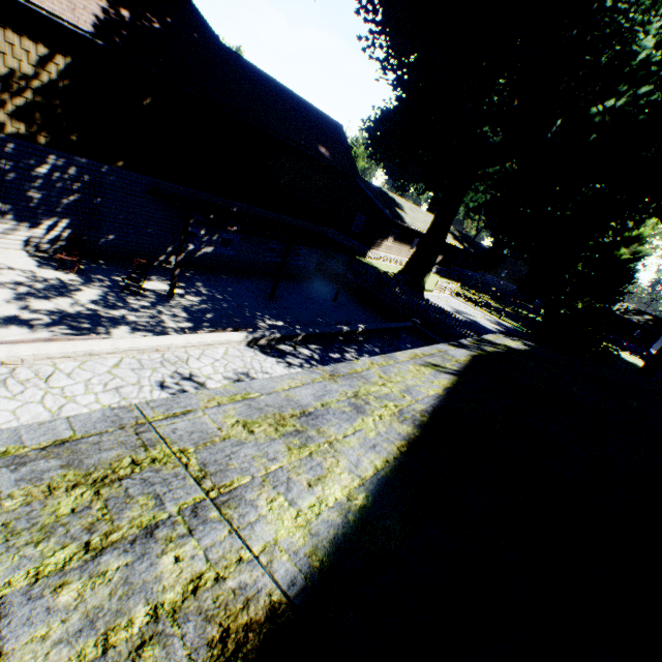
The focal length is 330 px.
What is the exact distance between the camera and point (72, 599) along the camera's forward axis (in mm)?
1118

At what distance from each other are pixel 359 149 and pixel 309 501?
192 ft

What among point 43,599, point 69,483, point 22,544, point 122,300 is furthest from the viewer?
point 122,300

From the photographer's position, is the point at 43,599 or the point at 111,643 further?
the point at 43,599

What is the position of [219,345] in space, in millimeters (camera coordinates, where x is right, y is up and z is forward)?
(-2934, -396, 8734)

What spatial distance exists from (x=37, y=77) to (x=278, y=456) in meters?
13.6

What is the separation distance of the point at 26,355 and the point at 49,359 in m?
0.35

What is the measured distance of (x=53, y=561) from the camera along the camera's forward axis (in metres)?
1.21

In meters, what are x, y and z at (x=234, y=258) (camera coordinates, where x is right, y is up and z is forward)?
(-5.01, 3.78, 17.14)

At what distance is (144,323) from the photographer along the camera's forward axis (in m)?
10.3

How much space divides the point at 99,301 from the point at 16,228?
3997 mm

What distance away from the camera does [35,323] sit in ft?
27.6

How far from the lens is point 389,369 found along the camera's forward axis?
412 cm

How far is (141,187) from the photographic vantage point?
1269 cm

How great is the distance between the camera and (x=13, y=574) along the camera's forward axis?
1.15m

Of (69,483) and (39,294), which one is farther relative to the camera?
(39,294)

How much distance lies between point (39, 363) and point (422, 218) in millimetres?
39548

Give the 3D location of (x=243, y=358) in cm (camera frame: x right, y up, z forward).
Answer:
(-231, -73, 877)

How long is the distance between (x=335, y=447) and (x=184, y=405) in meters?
1.10

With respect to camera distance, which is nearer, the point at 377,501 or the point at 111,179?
the point at 377,501

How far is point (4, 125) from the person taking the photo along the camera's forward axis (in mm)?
9570

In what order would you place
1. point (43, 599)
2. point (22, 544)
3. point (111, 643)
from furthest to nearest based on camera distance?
point (22, 544)
point (43, 599)
point (111, 643)

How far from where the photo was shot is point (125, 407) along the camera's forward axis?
2176 millimetres
